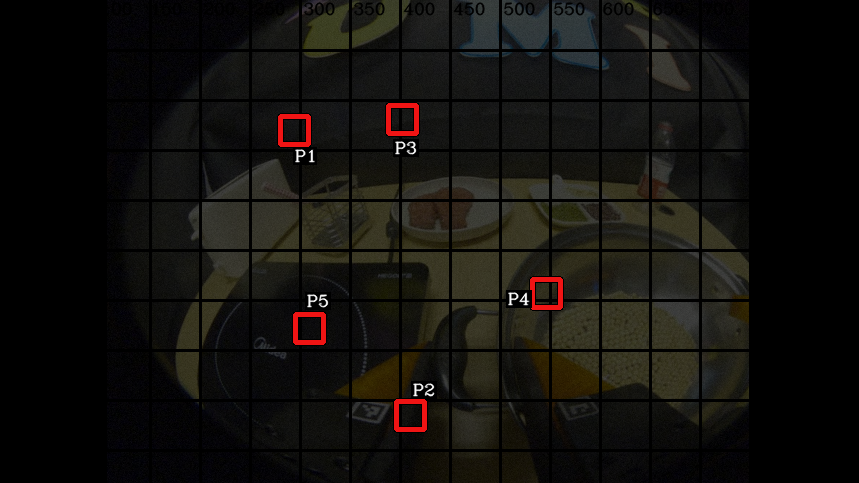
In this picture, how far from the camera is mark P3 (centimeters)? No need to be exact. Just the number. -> 46
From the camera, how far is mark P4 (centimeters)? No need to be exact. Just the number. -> 19
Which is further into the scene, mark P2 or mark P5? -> mark P5
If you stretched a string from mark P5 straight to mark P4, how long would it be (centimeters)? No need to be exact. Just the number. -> 22
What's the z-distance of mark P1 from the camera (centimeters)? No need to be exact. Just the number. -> 48
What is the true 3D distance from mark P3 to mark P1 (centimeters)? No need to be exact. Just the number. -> 31
